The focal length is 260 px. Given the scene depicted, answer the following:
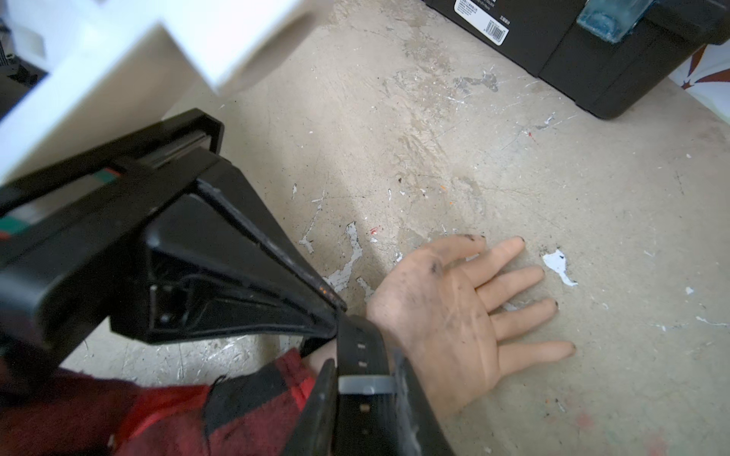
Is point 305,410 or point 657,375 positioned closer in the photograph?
point 305,410

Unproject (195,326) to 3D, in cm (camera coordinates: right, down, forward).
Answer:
(-7.0, 3.9, 10.8)

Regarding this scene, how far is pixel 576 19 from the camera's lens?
0.867 ft

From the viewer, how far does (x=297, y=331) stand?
119 millimetres

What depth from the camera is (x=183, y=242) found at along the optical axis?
3.04 inches

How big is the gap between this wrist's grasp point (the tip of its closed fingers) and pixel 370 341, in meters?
0.01

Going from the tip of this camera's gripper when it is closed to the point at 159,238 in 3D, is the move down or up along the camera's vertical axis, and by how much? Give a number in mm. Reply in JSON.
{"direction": "up", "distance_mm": 48}

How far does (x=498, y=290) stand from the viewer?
0.18m

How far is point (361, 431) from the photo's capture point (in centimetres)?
8.2

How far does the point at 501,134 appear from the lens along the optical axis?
284mm

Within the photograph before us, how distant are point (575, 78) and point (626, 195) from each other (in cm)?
13.8

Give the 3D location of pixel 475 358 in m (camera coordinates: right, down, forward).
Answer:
(0.064, 0.070, 0.146)

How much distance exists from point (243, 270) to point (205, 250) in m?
0.01

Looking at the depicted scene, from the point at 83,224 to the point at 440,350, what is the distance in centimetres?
14.8

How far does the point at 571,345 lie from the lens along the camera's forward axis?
0.18 meters

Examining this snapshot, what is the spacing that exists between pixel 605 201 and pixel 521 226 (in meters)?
0.10

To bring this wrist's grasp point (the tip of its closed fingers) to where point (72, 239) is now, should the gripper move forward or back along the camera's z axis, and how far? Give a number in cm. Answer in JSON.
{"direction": "back", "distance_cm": 3.4}

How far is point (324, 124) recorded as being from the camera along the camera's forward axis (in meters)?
0.28

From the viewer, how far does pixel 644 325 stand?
20.3 centimetres

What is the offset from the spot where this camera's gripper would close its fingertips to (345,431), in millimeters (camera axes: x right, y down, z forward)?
(-6, 10, -14)

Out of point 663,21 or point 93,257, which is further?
point 663,21

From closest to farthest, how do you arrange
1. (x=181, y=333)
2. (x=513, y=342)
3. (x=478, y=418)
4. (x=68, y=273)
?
(x=68, y=273)
(x=181, y=333)
(x=478, y=418)
(x=513, y=342)

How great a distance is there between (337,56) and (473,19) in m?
0.19

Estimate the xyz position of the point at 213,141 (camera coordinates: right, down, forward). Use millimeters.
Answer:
(-74, -40, 127)

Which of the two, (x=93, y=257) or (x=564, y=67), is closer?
(x=93, y=257)

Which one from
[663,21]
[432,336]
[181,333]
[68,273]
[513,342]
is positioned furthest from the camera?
[663,21]
